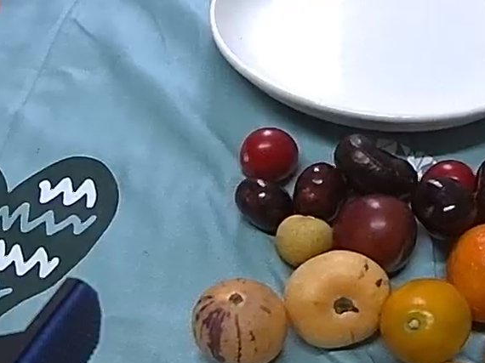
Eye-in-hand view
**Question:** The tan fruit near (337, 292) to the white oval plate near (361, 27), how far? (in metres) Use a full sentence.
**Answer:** The straight-line distance between the tan fruit near (337, 292) and the white oval plate near (361, 27) is 0.237 metres.

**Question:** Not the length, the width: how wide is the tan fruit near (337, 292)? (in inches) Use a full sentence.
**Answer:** Side to side, the width of the tan fruit near (337, 292) is about 1.8 inches.

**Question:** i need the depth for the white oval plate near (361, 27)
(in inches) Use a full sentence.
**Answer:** The white oval plate near (361, 27) sits 15.6 inches from the camera.

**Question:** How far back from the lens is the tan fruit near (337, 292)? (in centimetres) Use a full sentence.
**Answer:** The tan fruit near (337, 292) is at a depth of 21.5 centimetres.

